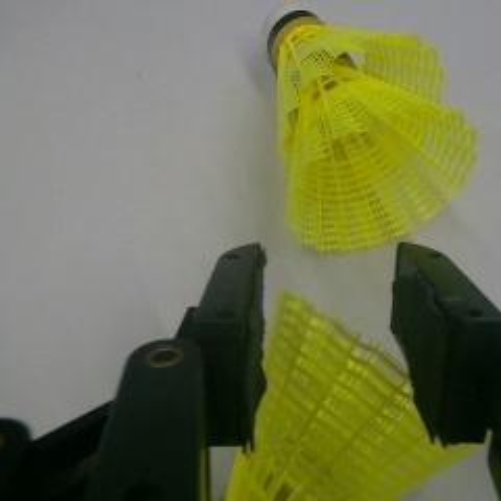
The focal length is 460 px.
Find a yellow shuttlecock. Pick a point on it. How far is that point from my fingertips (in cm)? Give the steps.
Where the fingertips would meet: at (327, 276), depth ≈ 11.2 cm
Yellow shuttlecock: at (376, 145), depth ≈ 17.4 cm
Forward = object depth − fingertip depth = 17.4 − 11.2 = 6.2 cm
Right of the fingertips ≈ 2.4 cm
Down from the fingertips ≈ -4.7 cm
Distance = √(forward² + right² + down²) = √(6.2² + 2.4² + (-4.7)²) = 8.1 cm
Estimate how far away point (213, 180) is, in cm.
17.6
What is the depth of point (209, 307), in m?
0.077
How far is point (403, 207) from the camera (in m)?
0.177
